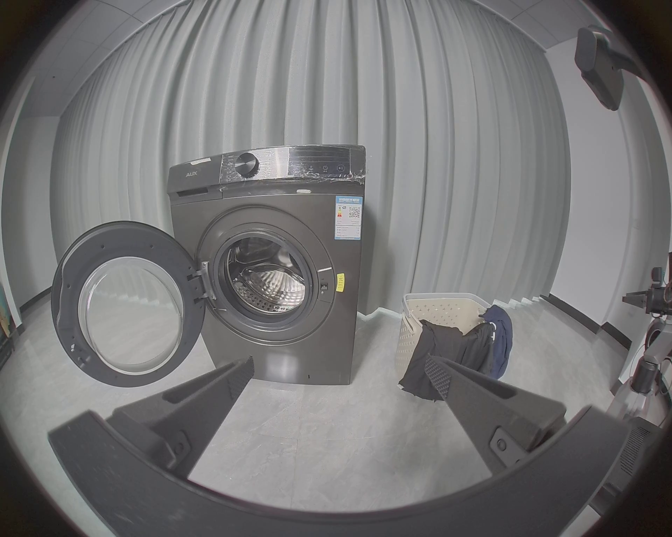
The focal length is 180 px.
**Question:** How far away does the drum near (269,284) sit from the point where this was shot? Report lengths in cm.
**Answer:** approx. 80.7 cm

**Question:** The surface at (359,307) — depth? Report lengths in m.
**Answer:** approx. 1.158 m

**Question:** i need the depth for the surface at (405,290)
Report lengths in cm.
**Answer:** approx. 110.3 cm

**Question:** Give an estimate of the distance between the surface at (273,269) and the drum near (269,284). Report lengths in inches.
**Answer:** approx. 2.7 in

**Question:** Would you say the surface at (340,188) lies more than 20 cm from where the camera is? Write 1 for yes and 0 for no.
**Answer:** 1

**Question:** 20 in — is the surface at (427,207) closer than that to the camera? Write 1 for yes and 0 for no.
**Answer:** 0

